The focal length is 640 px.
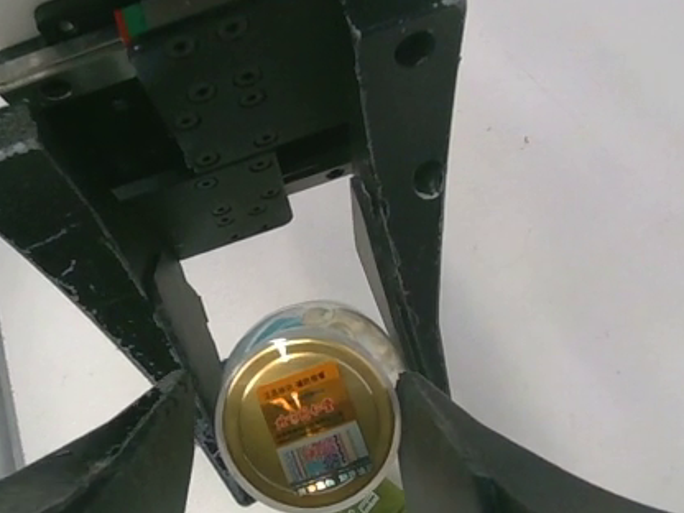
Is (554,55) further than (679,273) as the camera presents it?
Yes

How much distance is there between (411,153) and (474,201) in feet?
1.02

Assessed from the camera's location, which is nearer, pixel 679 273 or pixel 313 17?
pixel 313 17

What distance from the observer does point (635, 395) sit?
1.148 feet

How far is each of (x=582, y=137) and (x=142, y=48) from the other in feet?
1.27

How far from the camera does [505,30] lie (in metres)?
0.52

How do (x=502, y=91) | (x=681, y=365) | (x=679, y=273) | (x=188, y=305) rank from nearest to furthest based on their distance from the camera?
(x=188, y=305), (x=681, y=365), (x=679, y=273), (x=502, y=91)

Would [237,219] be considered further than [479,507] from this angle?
Yes

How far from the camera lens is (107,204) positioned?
5.43 inches

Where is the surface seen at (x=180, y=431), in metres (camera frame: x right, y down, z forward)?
(-0.033, 0.036, 0.127)

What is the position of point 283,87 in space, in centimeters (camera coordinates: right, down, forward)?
(-1.3, -3.6, 14.0)

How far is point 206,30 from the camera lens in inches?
4.60

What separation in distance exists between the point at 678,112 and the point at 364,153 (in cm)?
37.4

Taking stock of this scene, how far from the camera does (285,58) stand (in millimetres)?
131

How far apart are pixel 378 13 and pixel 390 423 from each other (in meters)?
0.08

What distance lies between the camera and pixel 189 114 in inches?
5.34

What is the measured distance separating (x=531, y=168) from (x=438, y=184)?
317 millimetres

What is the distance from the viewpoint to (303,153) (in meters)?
0.19

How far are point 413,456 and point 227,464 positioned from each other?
0.131ft

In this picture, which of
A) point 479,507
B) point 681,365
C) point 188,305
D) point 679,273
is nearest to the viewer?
point 479,507

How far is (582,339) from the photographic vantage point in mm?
373

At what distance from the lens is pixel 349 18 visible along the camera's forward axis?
0.375 feet

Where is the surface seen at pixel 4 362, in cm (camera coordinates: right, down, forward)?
(-25.7, 8.0, 46.5)
